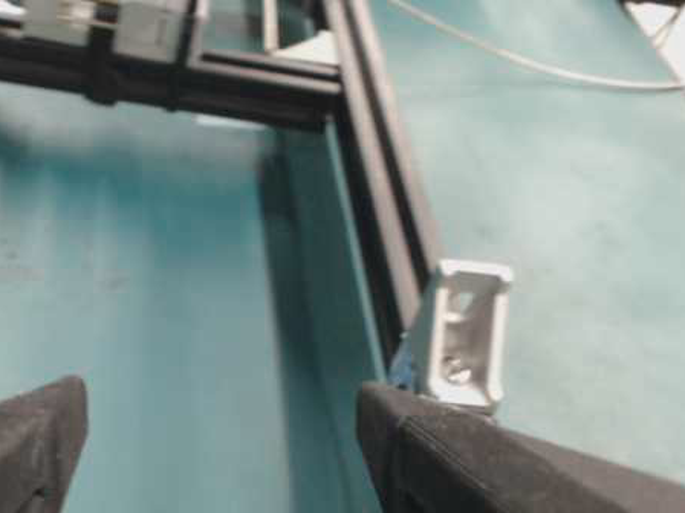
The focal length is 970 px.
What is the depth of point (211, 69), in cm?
35.8
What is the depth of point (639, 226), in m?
0.402
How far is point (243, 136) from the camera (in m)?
0.400
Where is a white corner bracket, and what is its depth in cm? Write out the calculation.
Location: (460, 338)
Endpoints: (416, 317), (504, 343)
Size in pixels = sqrt((504 - 416)^2 + (343 - 317)^2) = 92 px
Real size: about 2.3 cm
Distance from the camera = focal length * real size / size in pixels = 970 * 2.3 / 92 = 24.2 cm
